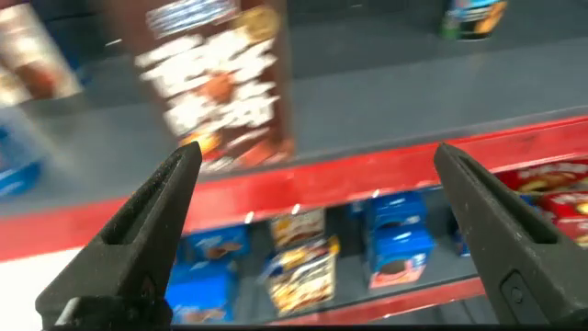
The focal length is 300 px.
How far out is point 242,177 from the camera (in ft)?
0.805

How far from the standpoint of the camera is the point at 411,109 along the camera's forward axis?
290 mm

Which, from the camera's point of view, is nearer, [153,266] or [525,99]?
[153,266]

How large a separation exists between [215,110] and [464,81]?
0.264 meters

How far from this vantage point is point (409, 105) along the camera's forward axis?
11.62 inches

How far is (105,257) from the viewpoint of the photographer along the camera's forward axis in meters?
0.072

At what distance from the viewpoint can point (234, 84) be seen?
20.4 cm

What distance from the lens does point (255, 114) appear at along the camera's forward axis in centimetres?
22.4

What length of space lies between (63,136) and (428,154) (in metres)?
0.357

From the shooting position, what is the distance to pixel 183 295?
50.9cm

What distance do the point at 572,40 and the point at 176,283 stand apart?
666mm

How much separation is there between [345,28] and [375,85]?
0.137 meters

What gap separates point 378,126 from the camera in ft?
0.909

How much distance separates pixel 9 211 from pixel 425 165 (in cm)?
35.4

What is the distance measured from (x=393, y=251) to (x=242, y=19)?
437mm

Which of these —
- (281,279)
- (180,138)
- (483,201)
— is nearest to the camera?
(483,201)

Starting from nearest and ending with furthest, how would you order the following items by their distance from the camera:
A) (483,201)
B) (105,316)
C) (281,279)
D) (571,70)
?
(105,316) → (483,201) → (571,70) → (281,279)

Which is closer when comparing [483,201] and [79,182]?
[483,201]

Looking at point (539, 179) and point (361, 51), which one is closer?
point (361, 51)

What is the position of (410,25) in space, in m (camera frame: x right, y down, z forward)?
(0.160, -0.195, 0.411)

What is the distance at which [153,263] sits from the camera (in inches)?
3.23

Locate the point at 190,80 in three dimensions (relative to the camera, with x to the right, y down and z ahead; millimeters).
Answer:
(-68, -57, 197)

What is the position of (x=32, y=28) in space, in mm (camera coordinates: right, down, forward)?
(-279, -148, 317)
